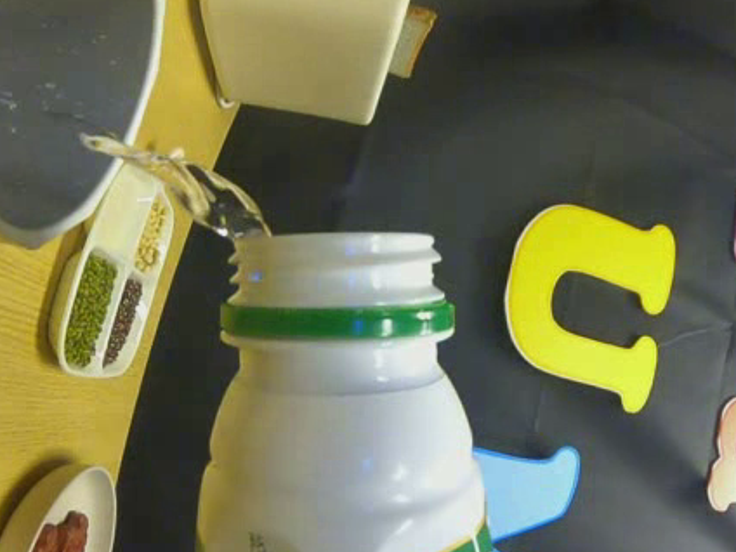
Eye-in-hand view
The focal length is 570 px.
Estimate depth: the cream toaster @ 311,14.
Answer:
Close to 415 mm.
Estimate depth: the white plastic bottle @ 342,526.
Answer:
Close to 78 mm.
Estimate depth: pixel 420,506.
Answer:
Close to 82 mm.
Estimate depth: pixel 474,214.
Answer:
Close to 831 mm.
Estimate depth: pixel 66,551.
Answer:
Close to 358 mm.
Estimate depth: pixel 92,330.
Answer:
Close to 407 mm.
